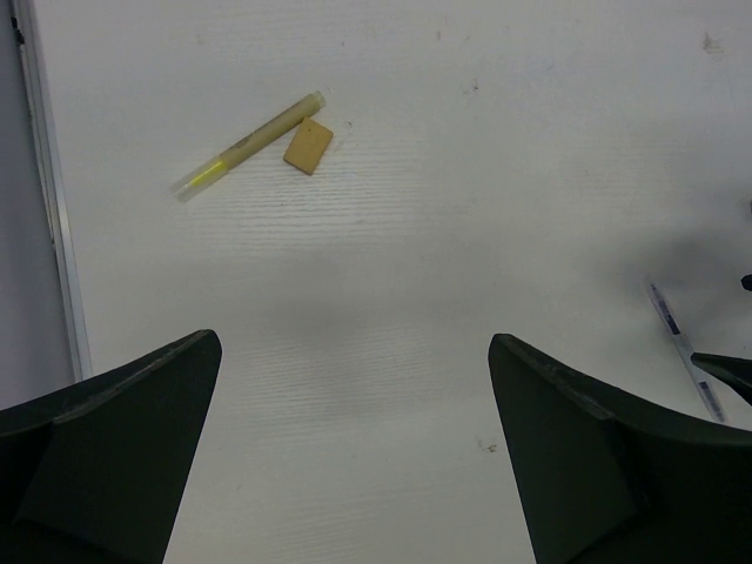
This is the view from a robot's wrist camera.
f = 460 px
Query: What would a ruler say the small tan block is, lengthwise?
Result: ~0.033 meters
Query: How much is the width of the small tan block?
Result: ~0.021 meters
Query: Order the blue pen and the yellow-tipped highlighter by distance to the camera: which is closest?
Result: the yellow-tipped highlighter
